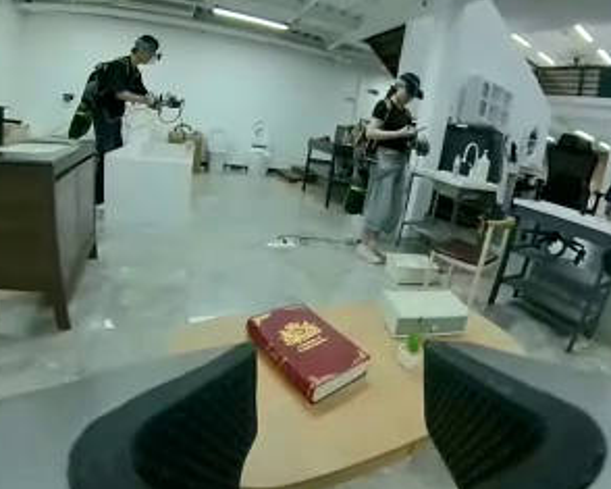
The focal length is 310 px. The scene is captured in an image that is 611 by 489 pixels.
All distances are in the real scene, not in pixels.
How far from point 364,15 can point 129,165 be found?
388.2 cm

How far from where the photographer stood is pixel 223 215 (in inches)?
127.75

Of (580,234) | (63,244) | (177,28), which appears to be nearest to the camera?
(63,244)

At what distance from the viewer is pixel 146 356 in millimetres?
1285

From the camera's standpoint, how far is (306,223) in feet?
11.055

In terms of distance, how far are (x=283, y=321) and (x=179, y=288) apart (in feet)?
4.011

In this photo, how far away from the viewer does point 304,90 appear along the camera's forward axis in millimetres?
5634

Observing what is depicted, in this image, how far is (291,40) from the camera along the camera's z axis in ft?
16.337

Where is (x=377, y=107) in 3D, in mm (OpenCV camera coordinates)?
(552, -1069, 2244)

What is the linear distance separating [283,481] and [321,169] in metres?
5.087

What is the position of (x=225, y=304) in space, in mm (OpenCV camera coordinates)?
(-444, 339, 1749)

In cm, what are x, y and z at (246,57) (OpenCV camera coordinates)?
(-115.3, -335.5, 505.8)

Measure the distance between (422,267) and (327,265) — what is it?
72.8cm

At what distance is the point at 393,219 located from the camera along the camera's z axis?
2.458m

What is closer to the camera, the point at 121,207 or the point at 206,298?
the point at 206,298

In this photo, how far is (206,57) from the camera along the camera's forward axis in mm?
4857

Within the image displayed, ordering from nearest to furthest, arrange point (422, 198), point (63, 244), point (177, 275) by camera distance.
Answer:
point (63, 244), point (177, 275), point (422, 198)

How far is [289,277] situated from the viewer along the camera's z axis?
216.9 cm

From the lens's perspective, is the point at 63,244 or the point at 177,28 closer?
the point at 63,244

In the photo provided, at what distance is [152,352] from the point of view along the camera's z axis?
1.314 meters

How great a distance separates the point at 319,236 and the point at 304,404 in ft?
7.974

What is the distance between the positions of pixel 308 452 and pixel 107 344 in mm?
1156

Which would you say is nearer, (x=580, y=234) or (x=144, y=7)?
(x=580, y=234)
